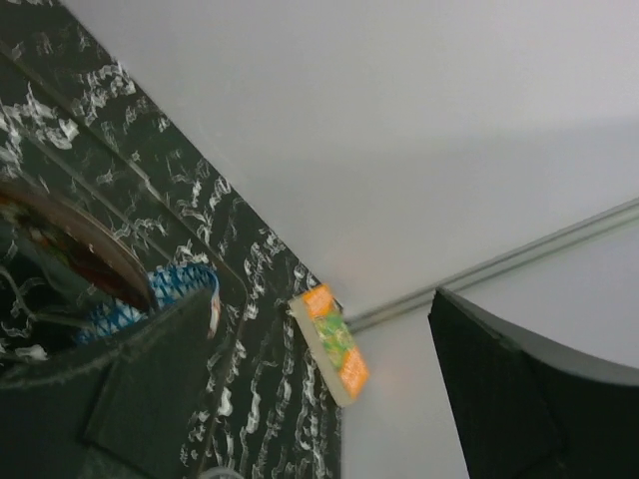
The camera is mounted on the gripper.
### How much further along its pointing direction must the tool tip go to reach the level of the blue patterned bowl at (180, 284)? Answer in m. Round it.
0.10

### right shift needed to reach the blue patterned bowl at (180, 284)?
No.

